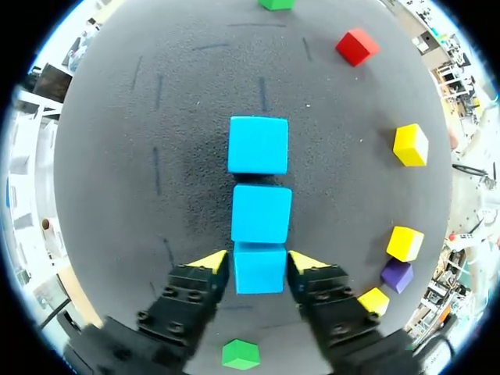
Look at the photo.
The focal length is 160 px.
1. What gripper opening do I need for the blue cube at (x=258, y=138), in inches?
Approx. 1.2in
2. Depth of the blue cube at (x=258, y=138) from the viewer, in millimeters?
Approx. 81mm
